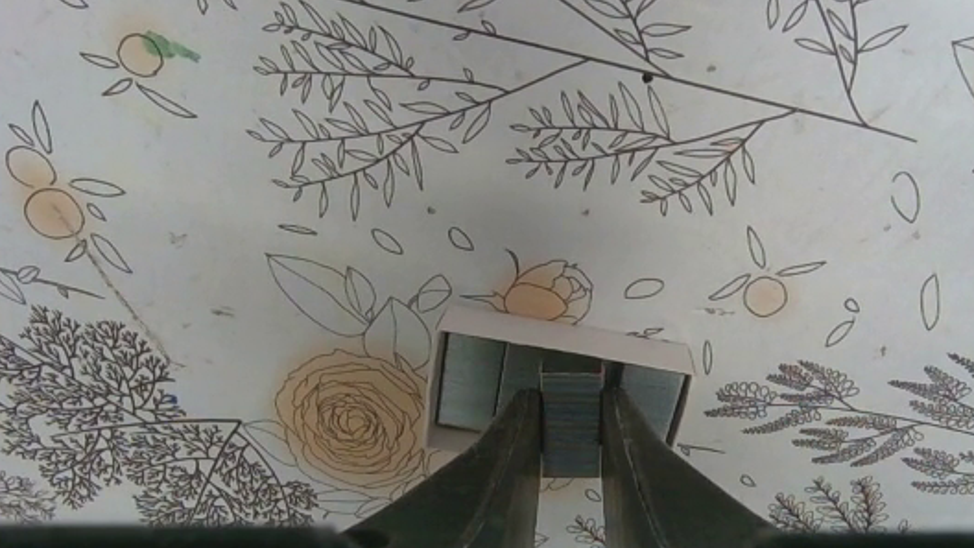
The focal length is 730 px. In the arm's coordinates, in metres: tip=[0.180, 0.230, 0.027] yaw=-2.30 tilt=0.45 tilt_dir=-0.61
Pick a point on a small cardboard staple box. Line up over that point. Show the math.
Small cardboard staple box: at (644, 357)
Spot straight below the gripper: (571, 407)
Error right in the image ~ 0.015 m
Error up in the image ~ 0.008 m
Image right, in the arm's axes = (cos(yaw), sin(yaw)) = (cos(-2.30), sin(-2.30)) = (-0.666, -0.746)
Image up, in the arm's axes = (-sin(yaw), cos(yaw)) = (0.746, -0.666)
Move = error right * image right + error up * image up = 0.015 * (-0.666, -0.746) + 0.008 * (0.746, -0.666) = (-0.004, -0.017) m
Target = tip + move = (0.180, 0.230) + (-0.004, -0.017) = (0.176, 0.213) m
Length of the move = sqrt((-0.004)**2 + (-0.017)**2) = 0.017 m
Lined up to begin with (within 0.02 m)? 0.017 < 0.02, so yes
